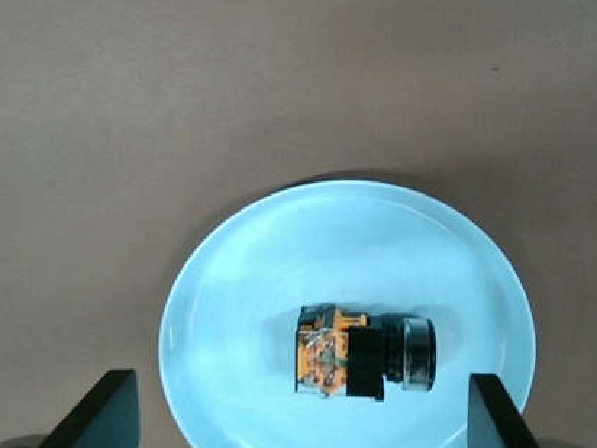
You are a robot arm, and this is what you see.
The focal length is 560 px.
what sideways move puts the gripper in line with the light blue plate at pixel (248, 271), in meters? left: 0.034 meters
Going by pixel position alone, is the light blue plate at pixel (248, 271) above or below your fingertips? above
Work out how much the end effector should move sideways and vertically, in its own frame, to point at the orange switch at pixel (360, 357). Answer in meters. right: 0.020 meters, down: 0.024 meters
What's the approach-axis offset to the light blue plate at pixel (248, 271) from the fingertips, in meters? 0.118 meters
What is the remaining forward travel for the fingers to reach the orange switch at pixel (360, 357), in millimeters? 96 millimeters
